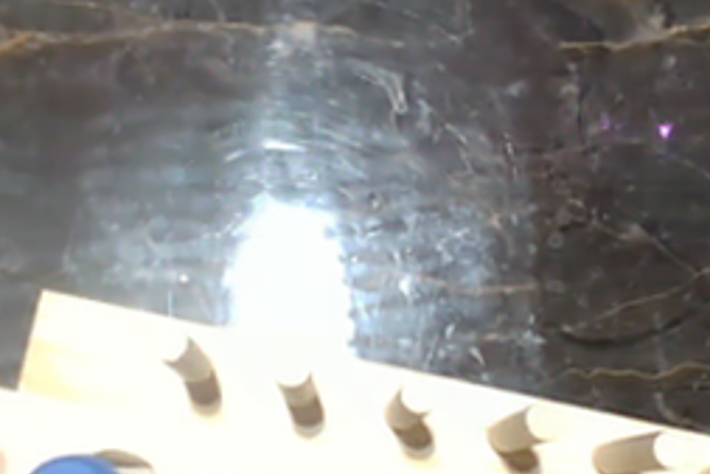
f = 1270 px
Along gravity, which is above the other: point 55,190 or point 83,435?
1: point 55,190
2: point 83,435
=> 2: point 83,435
